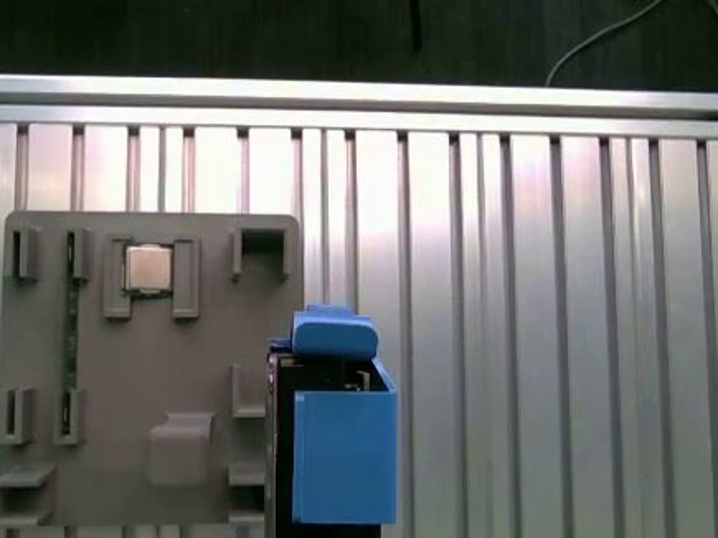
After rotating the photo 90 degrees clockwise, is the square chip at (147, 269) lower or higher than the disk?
higher

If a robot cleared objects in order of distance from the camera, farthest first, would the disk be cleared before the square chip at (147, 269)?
no

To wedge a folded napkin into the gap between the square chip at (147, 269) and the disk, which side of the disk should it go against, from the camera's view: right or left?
left

